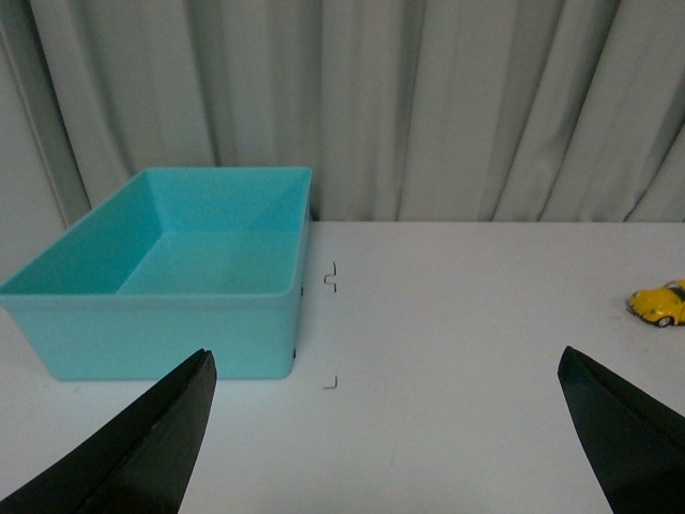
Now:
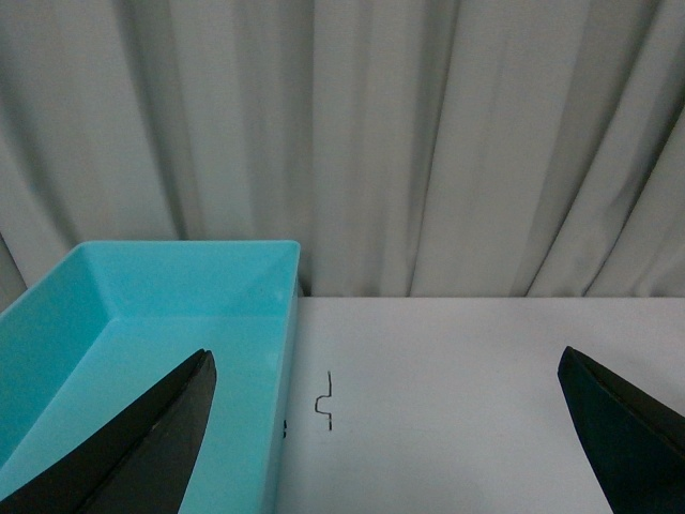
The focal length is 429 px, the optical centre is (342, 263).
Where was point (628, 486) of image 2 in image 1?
on the gripper
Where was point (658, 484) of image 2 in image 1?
on the gripper
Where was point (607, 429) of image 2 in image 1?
on the gripper
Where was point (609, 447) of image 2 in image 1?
on the gripper
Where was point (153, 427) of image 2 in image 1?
on the gripper
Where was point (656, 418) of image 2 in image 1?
on the gripper
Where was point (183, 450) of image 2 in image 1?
on the gripper
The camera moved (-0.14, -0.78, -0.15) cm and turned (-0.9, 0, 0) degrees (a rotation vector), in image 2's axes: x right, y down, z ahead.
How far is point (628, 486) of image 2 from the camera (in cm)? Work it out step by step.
In image 1: it moves with the camera, so can't triangulate
Estimated depth ≈ 8.0 cm
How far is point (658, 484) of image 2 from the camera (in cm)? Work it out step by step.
In image 1: it moves with the camera, so can't triangulate
Estimated depth ≈ 7.3 cm
